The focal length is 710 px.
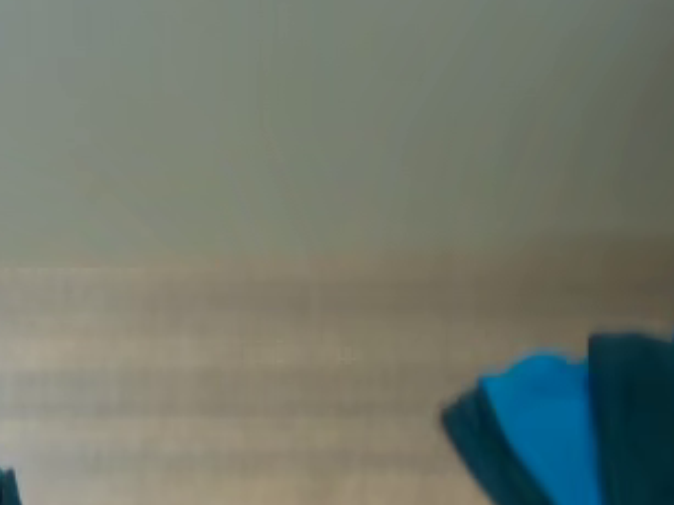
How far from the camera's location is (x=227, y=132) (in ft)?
1.954

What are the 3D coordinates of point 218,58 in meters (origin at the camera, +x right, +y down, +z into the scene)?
(-0.094, -0.155, 0.566)

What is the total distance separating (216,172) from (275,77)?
98 millimetres

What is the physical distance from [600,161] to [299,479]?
0.375 meters

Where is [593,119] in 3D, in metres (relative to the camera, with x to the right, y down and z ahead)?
(0.210, -0.109, 0.576)

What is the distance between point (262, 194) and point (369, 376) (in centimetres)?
22.1

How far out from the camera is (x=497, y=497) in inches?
14.05

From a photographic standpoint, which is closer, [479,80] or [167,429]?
[167,429]

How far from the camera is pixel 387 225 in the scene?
62.8 cm

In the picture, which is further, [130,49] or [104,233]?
[104,233]

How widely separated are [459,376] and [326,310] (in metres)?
0.130

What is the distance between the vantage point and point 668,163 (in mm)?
590

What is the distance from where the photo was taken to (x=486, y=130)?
584 millimetres

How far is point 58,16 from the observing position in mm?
557

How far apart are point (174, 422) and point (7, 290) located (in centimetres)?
26.5

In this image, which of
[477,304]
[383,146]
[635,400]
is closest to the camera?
[635,400]

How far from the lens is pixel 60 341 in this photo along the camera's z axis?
20.83 inches

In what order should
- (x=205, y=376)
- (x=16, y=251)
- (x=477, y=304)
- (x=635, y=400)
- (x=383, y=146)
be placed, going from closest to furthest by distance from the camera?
(x=635, y=400)
(x=205, y=376)
(x=477, y=304)
(x=383, y=146)
(x=16, y=251)

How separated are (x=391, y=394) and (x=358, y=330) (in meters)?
0.080

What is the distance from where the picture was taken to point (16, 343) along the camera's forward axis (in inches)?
20.87

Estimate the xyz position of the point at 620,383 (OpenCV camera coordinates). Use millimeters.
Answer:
(159, 73, 398)

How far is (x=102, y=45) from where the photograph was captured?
0.566m

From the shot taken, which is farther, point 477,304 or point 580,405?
point 477,304
